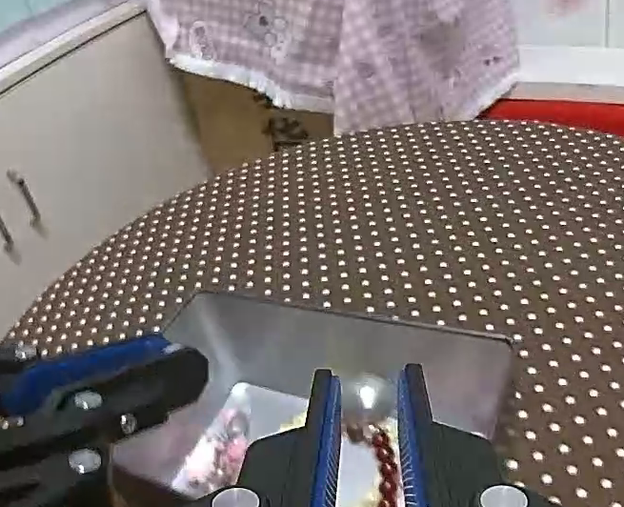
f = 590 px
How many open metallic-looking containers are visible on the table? One container
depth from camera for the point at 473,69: I'd say 1301 mm.
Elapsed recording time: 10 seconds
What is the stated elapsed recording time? The stated elapsed recording time is 10 seconds.
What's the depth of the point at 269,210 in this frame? About 446 mm.
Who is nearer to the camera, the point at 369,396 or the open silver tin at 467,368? That's the open silver tin.
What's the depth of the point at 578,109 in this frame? I'd say 1271 mm.
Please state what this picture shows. The picture shows a robotic gripper positioned over an open container of beaded items on a table.
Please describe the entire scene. A black and blue gripper reaches into an open grey container that holds dark red beads and other small, colourful items. The container rests on a rounded surface with a brown and white dotted covering. Behind it are a pale cabinet with metal handles and a pink checked cloth with a white frilled edge.
